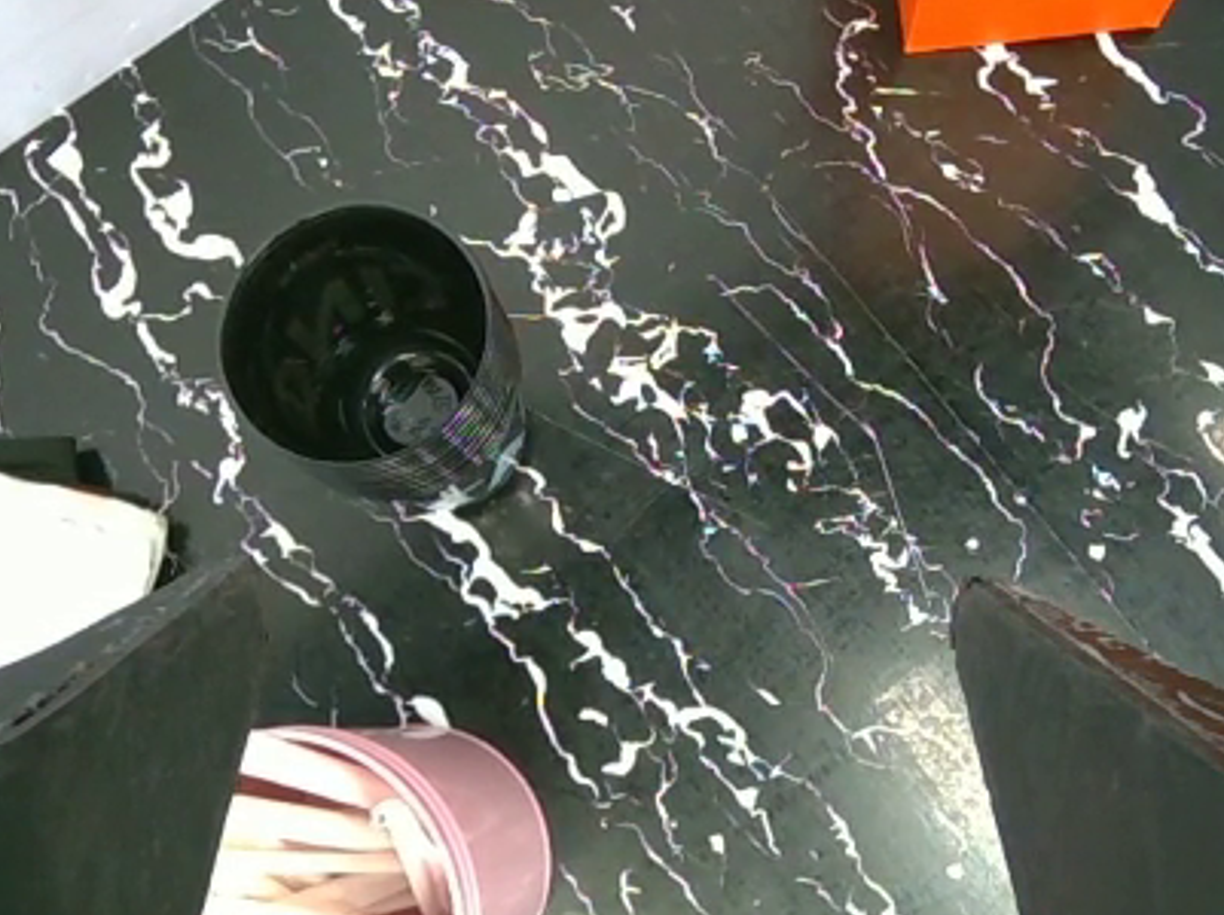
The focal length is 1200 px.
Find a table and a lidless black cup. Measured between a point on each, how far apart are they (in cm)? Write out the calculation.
Table: at (657, 879), depth ~ 45.9 cm
Lidless black cup: at (373, 355), depth ~ 45.5 cm
Gap in the image plane ~ 23.0 cm
Depth gap = 45.9 - 45.5 = 0.4 cm
Distance = sqrt(gap in the image plane**2 + depth gap**2) = sqrt(23.0**2 + 0.4**2) = 23.0 cm
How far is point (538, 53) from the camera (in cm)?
54.6
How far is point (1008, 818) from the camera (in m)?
0.131
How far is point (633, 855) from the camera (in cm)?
46.2
